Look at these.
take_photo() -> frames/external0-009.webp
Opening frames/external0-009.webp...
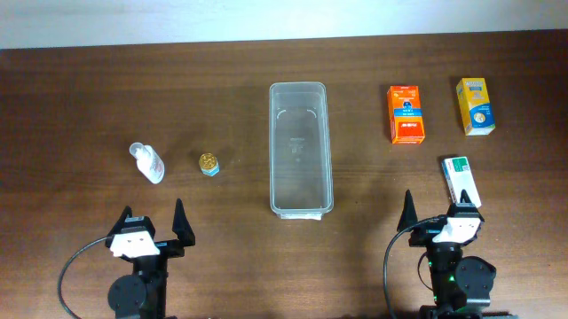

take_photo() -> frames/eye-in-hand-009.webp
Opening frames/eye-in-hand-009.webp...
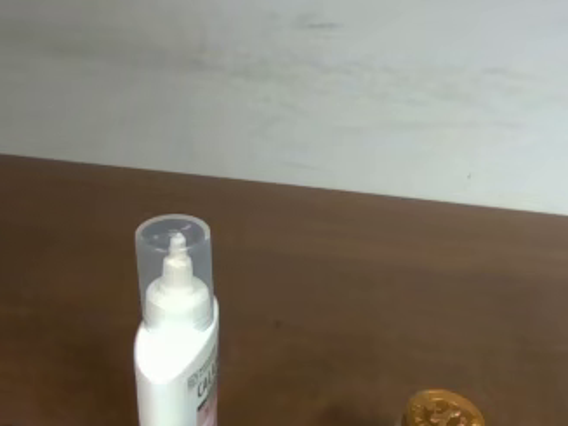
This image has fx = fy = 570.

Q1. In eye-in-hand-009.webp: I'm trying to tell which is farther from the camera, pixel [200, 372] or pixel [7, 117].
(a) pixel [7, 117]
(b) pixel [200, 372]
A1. (a)

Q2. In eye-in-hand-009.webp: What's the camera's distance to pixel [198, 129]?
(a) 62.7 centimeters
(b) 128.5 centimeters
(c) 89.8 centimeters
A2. (a)

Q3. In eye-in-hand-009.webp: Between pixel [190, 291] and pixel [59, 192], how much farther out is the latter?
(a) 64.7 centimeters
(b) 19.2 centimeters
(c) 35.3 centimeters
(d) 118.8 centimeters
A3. (c)

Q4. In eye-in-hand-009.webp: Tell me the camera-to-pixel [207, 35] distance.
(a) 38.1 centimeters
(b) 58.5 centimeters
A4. (b)

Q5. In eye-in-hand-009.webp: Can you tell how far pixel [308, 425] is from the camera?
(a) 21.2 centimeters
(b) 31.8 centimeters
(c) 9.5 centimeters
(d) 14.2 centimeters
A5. (b)

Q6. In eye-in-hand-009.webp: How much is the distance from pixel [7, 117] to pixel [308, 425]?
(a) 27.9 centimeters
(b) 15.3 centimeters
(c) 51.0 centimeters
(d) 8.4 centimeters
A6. (c)

